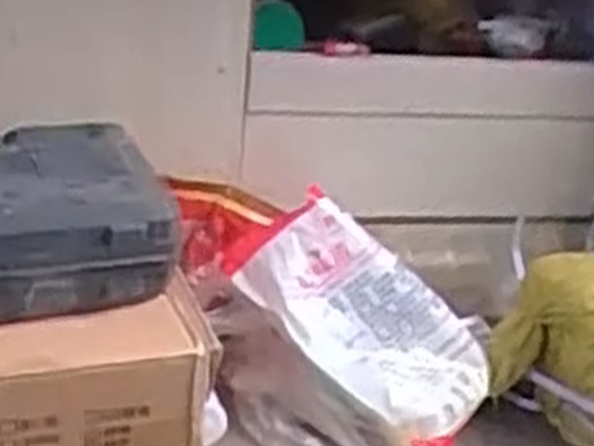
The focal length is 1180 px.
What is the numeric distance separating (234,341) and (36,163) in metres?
0.38

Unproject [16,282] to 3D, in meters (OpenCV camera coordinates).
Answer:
(-0.231, 0.049, 0.980)

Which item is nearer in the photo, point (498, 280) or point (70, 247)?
point (70, 247)

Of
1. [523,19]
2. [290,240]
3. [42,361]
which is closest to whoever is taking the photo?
[42,361]

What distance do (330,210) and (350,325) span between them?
0.13 metres

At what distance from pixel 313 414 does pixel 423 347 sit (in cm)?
14.3

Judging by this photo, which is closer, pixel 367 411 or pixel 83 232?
pixel 83 232

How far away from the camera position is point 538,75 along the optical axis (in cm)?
137.9

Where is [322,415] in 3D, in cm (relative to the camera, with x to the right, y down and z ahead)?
(2.8, 21.2, 128.5)

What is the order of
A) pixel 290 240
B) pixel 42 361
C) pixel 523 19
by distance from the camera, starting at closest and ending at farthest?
pixel 42 361, pixel 290 240, pixel 523 19

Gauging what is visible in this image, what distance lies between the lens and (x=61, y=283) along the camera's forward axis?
1.01 metres

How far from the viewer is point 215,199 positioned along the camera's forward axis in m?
1.38

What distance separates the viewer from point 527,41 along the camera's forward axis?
4.589 feet

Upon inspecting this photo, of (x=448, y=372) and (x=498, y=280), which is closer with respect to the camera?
(x=448, y=372)

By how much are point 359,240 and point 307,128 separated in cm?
17.3

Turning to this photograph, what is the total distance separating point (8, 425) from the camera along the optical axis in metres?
0.98

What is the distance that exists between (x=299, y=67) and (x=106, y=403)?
45.9 centimetres

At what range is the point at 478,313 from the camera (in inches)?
59.31

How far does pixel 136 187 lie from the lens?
1.07 m

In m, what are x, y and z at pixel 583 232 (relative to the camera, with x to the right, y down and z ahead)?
(0.373, 0.012, 1.531)

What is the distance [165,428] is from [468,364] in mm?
408

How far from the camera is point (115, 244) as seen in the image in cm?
102.0

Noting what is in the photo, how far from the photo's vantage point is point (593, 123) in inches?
56.97
